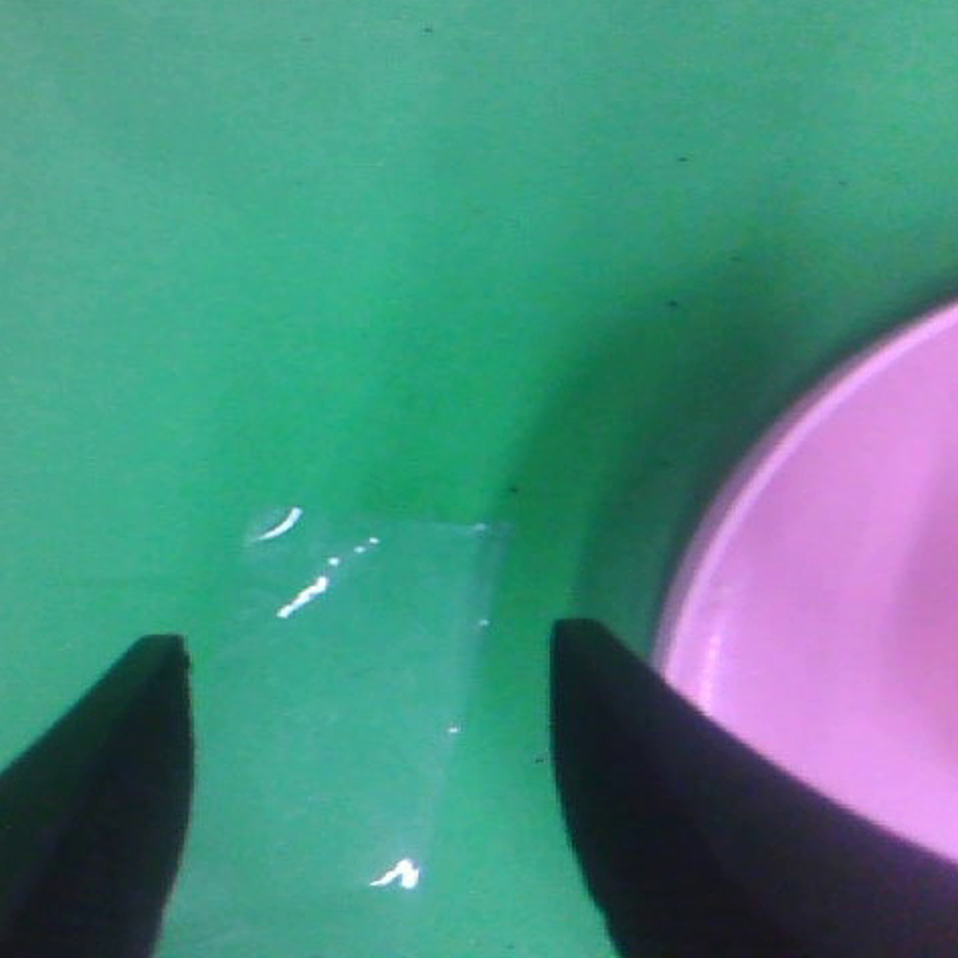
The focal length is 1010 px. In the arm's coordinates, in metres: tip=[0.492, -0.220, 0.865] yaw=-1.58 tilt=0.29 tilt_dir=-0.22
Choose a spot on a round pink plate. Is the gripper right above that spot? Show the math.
Round pink plate: at (861, 593)
Spot straight below the gripper: (316, 546)
Gap right in the picture ≈ 0.117 m
Gap up in the picture ≈ -0.009 m
Picture right, in the arm's axes = (cos(yaw), sin(yaw)) = (cos(-1.58), sin(-1.58)) = (-0.009, -1.000)
Picture up, in the arm's axes = (-sin(yaw), cos(yaw)) = (1.000, -0.009)
Move = gap right * picture right + gap up * picture up = 0.117 * (-0.009, -1.000) + (-0.009) * (1.000, -0.009) = (-0.010, -0.117) m
Target = tip + move = (0.492, -0.220) + (-0.010, -0.117) = (0.482, -0.337) m
Length of the move = sqrt((-0.010)^2 + (-0.117)^2) = 0.117 m
Lined up (within 0.02 m)? 0.117 >= 0.02, so no
